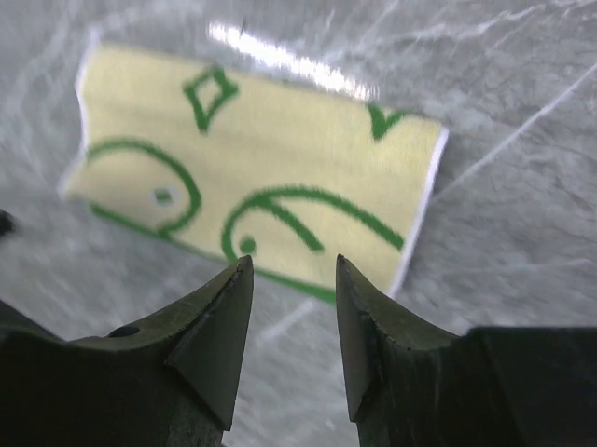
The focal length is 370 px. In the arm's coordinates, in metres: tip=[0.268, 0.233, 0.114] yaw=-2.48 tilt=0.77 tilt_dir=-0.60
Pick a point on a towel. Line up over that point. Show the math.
Towel: pixel (227, 163)
Where the gripper would land: (339, 231)
Error right in the image ≈ -0.079 m
Error up in the image ≈ 0.043 m
Image right, in the arm's axes = (cos(yaw), sin(yaw)) = (cos(-2.48), sin(-2.48)) = (-0.789, -0.614)
Image up, in the arm's axes = (-sin(yaw), cos(yaw)) = (0.614, -0.789)
Move = error right * image right + error up * image up = -0.079 * (-0.789, -0.614) + 0.043 * (0.614, -0.789) = (0.089, 0.015) m
Goal = tip + move = (0.268, 0.233) + (0.089, 0.015) = (0.357, 0.248) m
Distance to move = sqrt(0.089^2 + 0.015^2) = 0.090 m
Lined up to begin with (within 0.02 m)? 0.090 >= 0.02, so no
